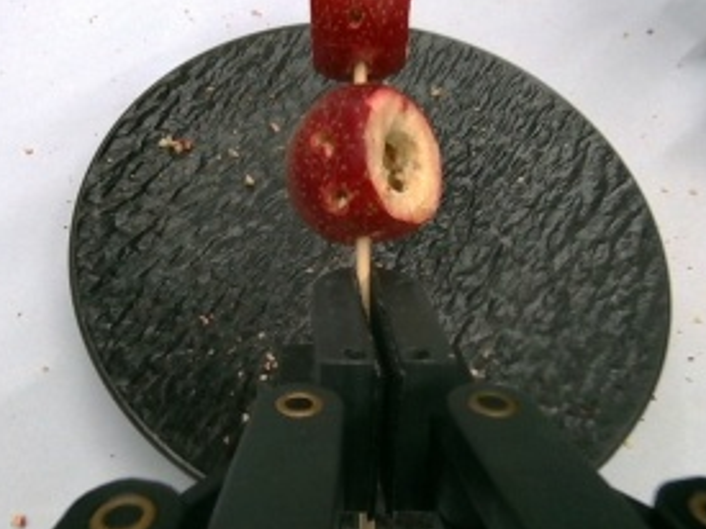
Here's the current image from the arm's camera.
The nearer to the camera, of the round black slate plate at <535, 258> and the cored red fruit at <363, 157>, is the cored red fruit.
